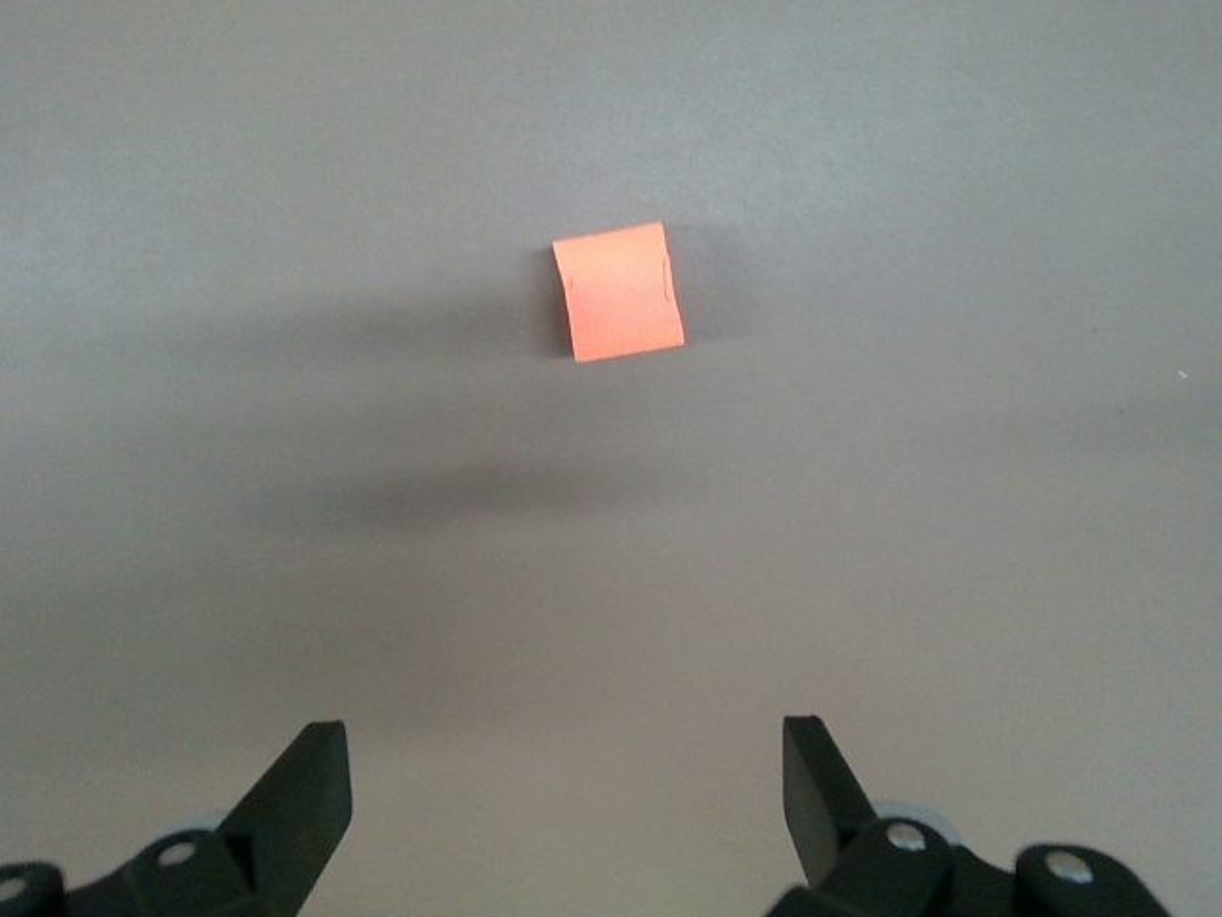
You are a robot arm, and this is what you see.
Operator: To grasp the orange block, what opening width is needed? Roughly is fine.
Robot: 2 inches
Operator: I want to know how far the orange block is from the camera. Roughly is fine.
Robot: 15 inches
